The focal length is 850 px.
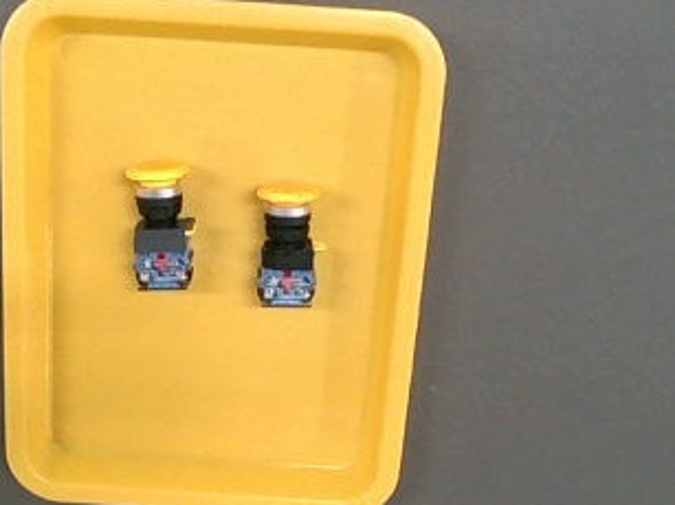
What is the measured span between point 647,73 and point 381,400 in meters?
0.266

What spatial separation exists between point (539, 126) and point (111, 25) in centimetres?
27.4

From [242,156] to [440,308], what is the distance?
0.546 feet

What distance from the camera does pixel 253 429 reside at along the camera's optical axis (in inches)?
23.12

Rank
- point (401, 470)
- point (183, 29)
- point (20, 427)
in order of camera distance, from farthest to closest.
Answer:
point (401, 470) → point (20, 427) → point (183, 29)

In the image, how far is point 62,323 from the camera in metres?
0.557

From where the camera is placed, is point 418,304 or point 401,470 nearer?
point 418,304

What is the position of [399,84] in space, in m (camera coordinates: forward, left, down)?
(0.540, -0.037, -0.104)

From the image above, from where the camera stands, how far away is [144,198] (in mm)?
512

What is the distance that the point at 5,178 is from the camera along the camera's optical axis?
0.504m

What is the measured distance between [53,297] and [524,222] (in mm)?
314

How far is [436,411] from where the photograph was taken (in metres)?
0.597

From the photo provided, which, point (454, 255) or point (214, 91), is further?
point (454, 255)

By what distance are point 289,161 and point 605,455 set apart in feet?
0.997

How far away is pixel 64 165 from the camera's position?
0.533 m

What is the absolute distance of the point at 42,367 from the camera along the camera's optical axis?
55.2 cm

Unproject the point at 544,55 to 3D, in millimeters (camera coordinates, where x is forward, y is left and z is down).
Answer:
(549, -126, -122)

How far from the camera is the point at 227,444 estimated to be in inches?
23.16

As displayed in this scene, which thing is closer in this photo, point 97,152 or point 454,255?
point 97,152

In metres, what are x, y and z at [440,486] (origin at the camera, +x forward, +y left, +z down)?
(0.610, -0.072, 0.166)

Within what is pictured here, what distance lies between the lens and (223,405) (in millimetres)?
581

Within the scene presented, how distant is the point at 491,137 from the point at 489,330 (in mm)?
129

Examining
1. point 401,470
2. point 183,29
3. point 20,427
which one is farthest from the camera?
point 401,470
